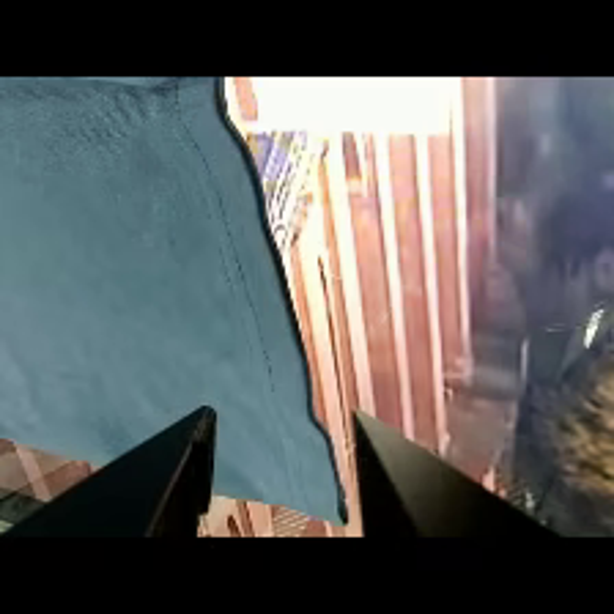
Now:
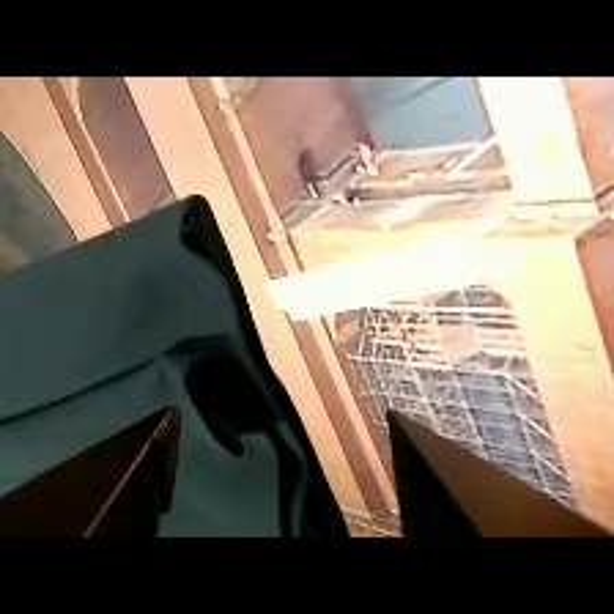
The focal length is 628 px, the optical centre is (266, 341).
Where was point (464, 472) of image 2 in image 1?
on the gripper
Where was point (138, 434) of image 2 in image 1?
on the gripper
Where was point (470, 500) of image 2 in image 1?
on the gripper
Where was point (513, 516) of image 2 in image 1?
on the gripper
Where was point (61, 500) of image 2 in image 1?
on the gripper
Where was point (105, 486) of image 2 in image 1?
on the gripper
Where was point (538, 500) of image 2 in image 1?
on the gripper
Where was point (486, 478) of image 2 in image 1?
on the gripper
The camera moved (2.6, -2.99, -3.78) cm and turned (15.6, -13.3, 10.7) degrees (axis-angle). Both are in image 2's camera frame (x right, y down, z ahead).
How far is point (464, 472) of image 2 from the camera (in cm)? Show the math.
Same point in image 1: it moves with the camera, so can't triangulate
Estimated depth ≈ 12.3 cm
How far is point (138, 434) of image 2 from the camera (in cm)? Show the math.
Same point in image 1: it moves with the camera, so can't triangulate
Estimated depth ≈ 14.3 cm
